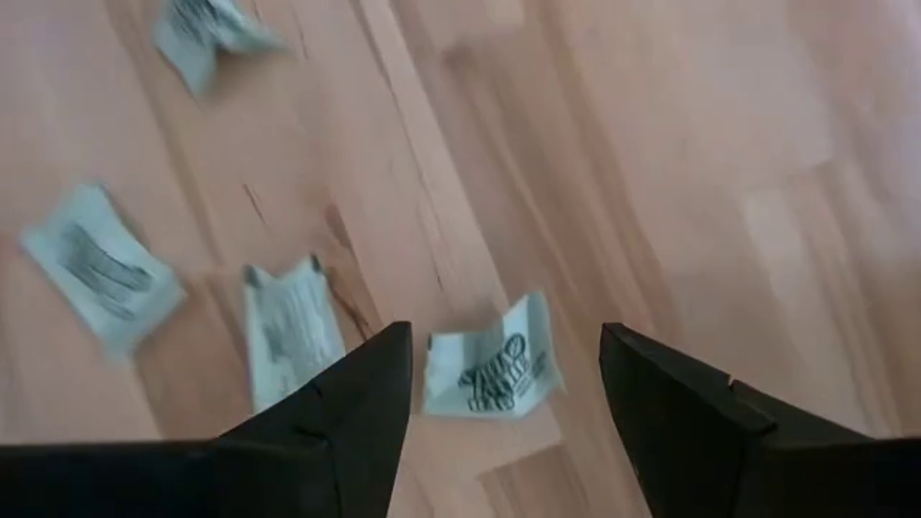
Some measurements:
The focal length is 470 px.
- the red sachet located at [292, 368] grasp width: No red sachet in view.
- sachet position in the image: [491, 376]
